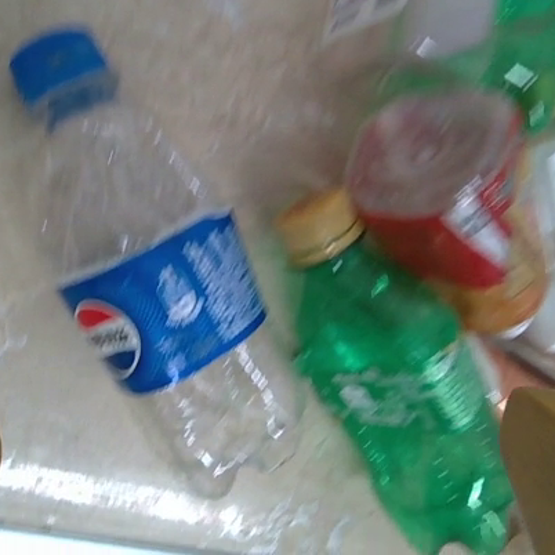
After turning this image 90 degrees to the right, is the green bottle located at <385, 361> in the top or bottom half?
bottom

After rotating the photo 90 degrees counterclockwise, is the blue-capped bottle located at <158, 289> lower or higher than the green bottle located at <385, 361>?
lower

Does the left side of the frame lie nearer to the blue-capped bottle located at <158, 289> than the right side does?
yes

